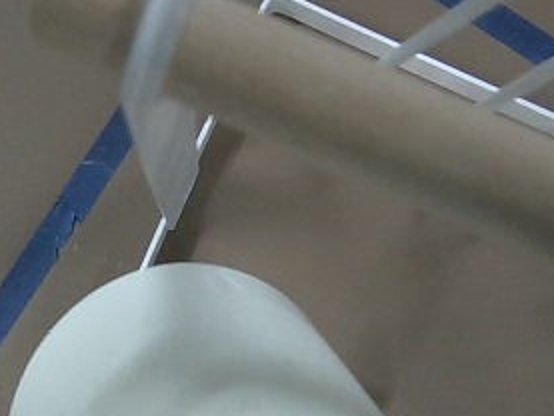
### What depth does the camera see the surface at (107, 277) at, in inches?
Looks like 10.6 in.

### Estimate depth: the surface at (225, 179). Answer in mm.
Roughly 276 mm from the viewpoint.

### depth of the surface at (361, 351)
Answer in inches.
Close to 10.8 in.

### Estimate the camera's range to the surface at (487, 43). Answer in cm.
Estimated at 28.5 cm.

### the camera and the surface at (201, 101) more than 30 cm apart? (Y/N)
N

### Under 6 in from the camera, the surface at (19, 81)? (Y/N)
N

